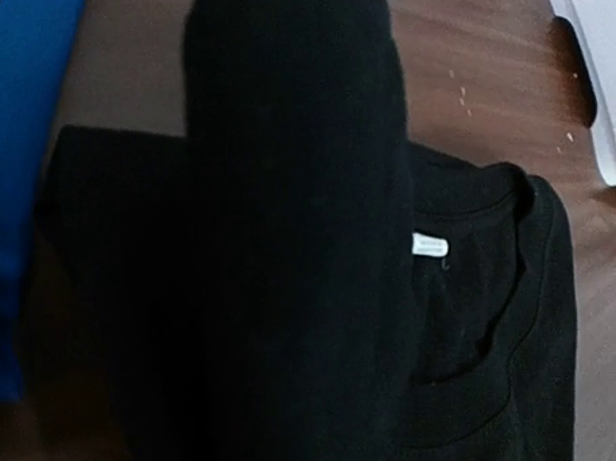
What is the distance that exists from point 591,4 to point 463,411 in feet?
1.213

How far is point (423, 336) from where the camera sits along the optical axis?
0.587 feet

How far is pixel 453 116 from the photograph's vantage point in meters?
0.231

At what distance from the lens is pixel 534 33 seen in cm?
32.2

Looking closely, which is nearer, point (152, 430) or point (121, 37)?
point (152, 430)

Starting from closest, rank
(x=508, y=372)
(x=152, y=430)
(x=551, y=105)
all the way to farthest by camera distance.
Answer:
(x=152, y=430) < (x=508, y=372) < (x=551, y=105)

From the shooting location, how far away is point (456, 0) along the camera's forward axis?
26.4cm

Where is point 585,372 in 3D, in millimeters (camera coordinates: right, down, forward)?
(199, 95, 270)

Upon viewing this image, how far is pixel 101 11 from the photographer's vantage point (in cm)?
14.2

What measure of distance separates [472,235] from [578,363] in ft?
0.492

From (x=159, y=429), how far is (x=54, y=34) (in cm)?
11.8

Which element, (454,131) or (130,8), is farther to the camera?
(454,131)

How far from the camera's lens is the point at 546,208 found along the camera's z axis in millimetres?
242

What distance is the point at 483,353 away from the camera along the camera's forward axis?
0.658ft

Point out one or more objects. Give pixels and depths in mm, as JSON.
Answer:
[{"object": "small white label", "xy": [429, 244], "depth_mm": 189}]

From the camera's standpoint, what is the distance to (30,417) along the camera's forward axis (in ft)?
0.350

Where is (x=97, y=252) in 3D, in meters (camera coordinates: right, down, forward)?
(-0.048, 0.004, 0.095)

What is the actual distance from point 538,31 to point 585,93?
79 mm
